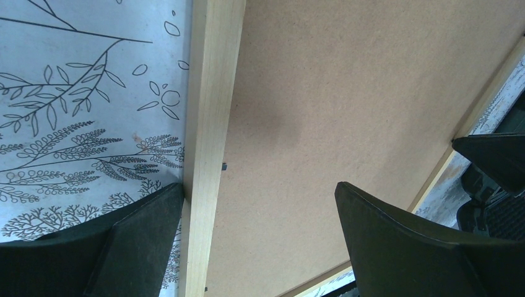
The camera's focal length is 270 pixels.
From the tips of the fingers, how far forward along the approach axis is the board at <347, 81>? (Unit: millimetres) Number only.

58

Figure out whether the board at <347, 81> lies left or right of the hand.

right

